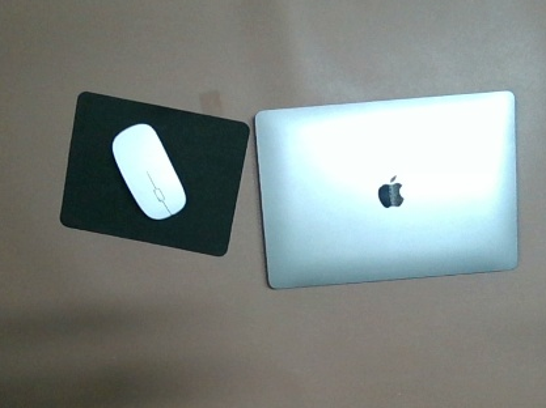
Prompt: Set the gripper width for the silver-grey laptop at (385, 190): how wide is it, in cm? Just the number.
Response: 20.9

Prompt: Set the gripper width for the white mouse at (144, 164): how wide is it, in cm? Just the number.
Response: 5.6

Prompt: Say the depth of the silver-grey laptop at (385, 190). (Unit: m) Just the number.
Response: 0.596

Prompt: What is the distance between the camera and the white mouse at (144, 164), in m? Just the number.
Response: 0.581

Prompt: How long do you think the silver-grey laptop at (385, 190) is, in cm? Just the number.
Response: 29.9

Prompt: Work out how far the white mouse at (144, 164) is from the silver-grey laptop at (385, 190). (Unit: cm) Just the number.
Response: 28.1

